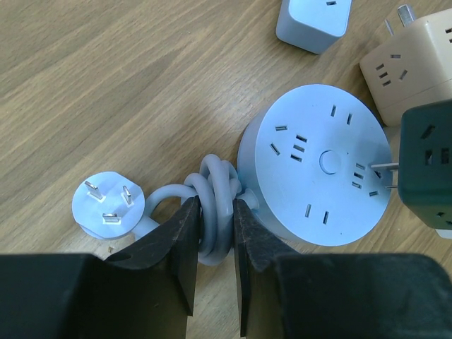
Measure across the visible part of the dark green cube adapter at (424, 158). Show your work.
Actual span ≈ 6.1 cm
Opposite edges: (424, 105), (424, 222)
Span in the image = 222 − 105 = 117 px
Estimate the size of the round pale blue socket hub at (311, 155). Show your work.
Actual span ≈ 9.4 cm
Opposite edges: (284, 95), (350, 241)
Span in the image = √((350 − 284)² + (241 − 95)²) = 160 px
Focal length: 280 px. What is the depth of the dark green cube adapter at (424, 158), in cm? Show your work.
Distance from the camera = focal length × actual span / span in the image = 280 × 6.1 / 117 = 14.6 cm
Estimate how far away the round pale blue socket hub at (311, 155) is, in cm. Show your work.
Distance from the camera = focal length × actual span / span in the image = 280 × 9.4 / 160 = 16.4 cm
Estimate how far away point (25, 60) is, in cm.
16.5
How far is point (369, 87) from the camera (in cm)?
21.9
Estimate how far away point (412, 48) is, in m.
0.173
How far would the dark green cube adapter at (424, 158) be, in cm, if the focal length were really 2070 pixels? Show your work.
Distance from the camera = focal length × actual span / span in the image = 2070 × 6.1 / 117 = 107.9 cm
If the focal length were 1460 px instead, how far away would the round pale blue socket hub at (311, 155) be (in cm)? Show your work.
Distance from the camera = focal length × actual span / span in the image = 1460 × 9.4 / 160 = 85.8 cm
